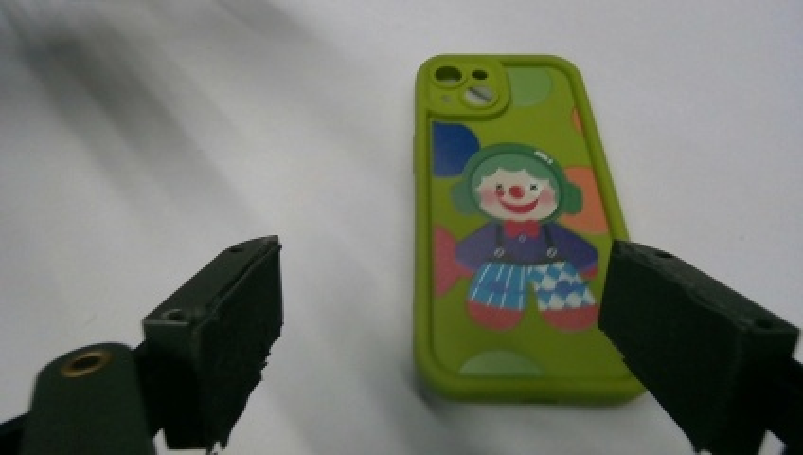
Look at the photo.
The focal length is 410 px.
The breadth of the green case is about 7.4 cm.
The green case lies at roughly 15.0 cm from the camera.
